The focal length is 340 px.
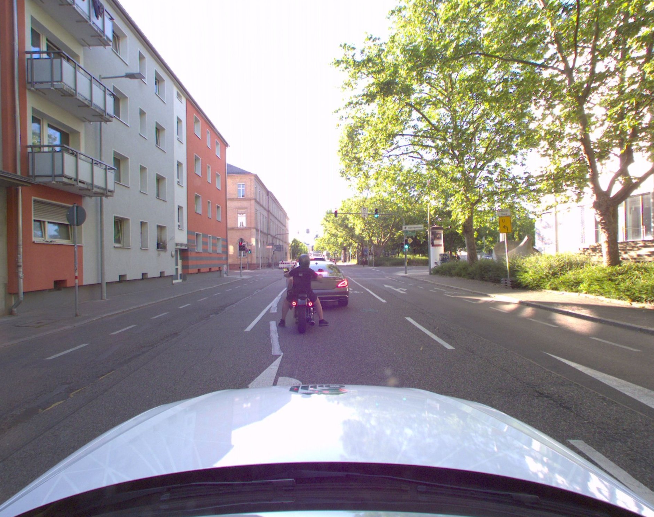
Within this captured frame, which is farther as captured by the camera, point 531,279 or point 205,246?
point 205,246

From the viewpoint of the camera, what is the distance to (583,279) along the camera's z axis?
11616 mm

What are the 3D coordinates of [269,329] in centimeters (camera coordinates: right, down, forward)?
(-129, 153, 743)

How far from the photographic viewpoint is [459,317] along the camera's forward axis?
28.1 feet

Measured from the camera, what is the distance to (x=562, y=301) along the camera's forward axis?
1084 centimetres

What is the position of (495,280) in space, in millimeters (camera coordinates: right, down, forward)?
(8394, 1094, 17453)

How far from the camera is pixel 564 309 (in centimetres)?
974

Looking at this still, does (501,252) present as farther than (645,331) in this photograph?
Yes

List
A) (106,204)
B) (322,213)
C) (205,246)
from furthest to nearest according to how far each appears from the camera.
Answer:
1. (322,213)
2. (205,246)
3. (106,204)

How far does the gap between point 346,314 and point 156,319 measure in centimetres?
519

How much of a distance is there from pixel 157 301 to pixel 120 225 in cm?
468

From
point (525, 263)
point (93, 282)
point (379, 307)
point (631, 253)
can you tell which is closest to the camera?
point (379, 307)

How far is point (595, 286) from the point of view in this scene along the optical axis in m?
11.1

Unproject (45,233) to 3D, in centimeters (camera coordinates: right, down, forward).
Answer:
(-922, -80, 1063)

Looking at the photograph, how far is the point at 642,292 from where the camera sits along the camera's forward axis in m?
9.61

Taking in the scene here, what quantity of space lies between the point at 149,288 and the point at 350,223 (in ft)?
150

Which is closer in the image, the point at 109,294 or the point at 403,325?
the point at 403,325

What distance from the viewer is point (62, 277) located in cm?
1088

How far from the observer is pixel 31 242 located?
31.7 feet

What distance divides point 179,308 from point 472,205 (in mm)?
17706

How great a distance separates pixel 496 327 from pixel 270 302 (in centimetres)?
727

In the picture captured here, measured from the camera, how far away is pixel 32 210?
9769mm

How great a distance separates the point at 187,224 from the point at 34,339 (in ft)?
51.7
